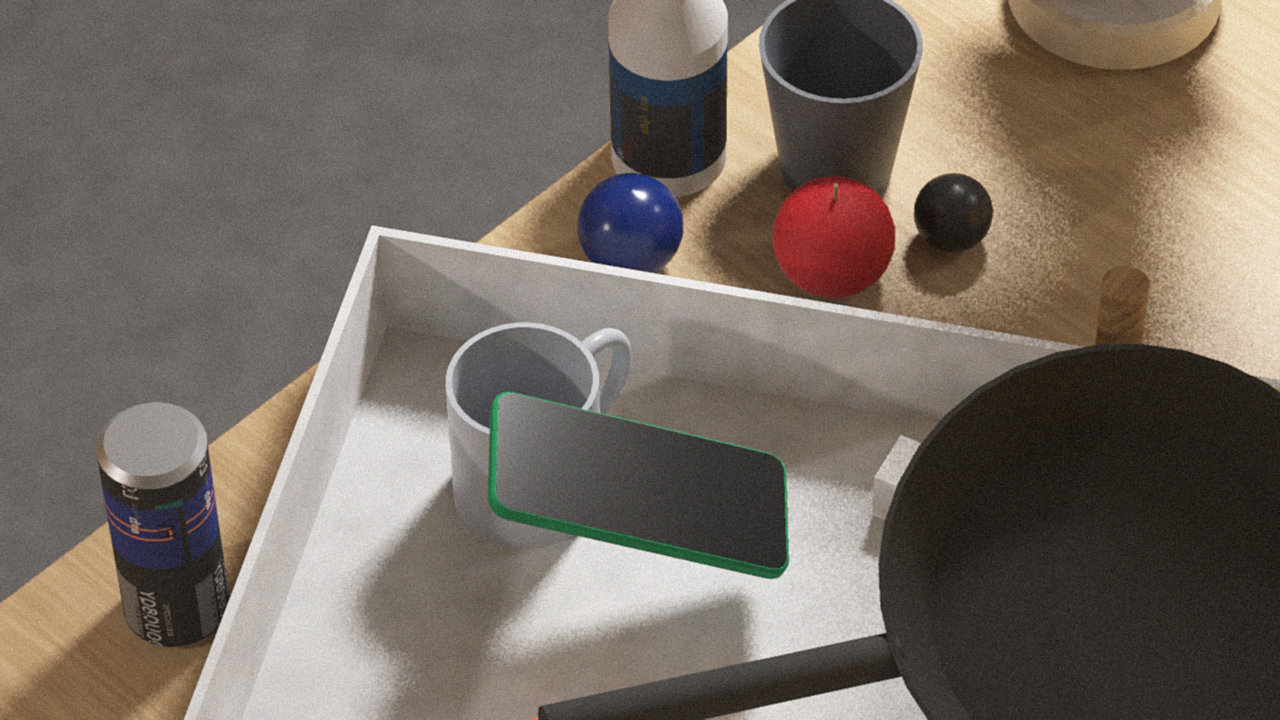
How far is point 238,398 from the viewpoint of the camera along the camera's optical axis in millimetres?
3328

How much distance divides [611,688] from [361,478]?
0.611ft

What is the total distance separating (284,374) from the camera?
10.973 ft

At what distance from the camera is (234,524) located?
6.917ft

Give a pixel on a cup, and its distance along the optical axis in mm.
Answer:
(839, 86), 2263 mm

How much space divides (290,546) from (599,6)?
5.291ft

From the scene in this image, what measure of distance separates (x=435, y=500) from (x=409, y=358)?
98 millimetres

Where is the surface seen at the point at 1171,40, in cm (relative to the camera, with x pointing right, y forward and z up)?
(29.6, 230.0, 17.8)

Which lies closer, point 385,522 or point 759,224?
point 385,522

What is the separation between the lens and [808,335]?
6.944 feet

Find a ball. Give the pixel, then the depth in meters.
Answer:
(953, 212), 2.194 meters

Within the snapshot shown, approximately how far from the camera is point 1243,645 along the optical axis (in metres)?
1.958

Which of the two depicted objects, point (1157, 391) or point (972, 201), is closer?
point (1157, 391)

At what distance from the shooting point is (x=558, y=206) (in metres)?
2.251

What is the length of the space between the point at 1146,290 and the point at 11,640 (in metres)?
0.599

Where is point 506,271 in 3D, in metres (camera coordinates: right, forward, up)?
(-0.069, 2.135, 0.046)

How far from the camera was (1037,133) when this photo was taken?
2.283m

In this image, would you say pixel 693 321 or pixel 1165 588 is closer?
pixel 1165 588

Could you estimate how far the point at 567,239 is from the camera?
2235mm
